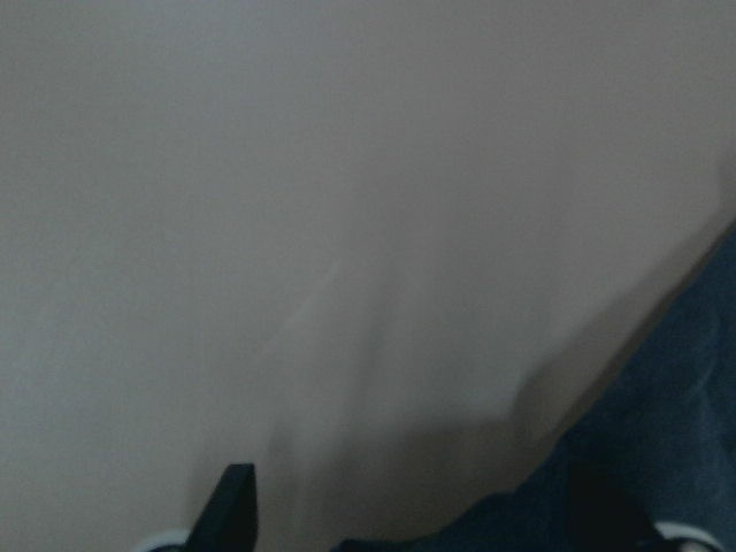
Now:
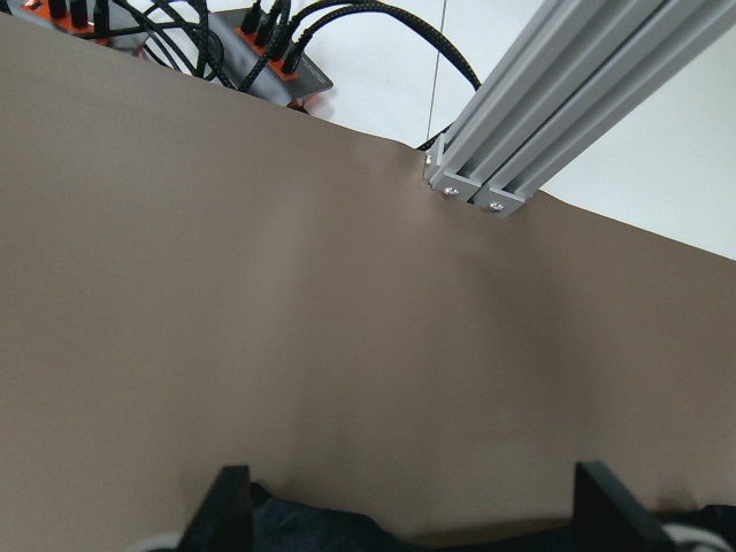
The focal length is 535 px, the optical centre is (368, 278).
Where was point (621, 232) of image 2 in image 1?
out of view
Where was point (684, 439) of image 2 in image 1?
out of view
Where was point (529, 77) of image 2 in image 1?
out of view
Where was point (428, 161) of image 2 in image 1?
out of view
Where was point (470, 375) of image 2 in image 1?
out of view
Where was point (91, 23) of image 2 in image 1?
out of view
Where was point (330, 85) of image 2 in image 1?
out of view
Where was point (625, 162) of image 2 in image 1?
out of view
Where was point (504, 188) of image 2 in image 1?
out of view
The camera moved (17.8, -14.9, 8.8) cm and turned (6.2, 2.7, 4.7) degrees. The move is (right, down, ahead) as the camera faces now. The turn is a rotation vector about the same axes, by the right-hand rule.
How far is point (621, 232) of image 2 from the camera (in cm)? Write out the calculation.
Match in image 1: out of view, so can't triangulate
Depth ≈ 40.0 cm
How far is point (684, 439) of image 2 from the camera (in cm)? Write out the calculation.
Match in image 1: out of view, so can't triangulate
Depth ≈ 34.4 cm
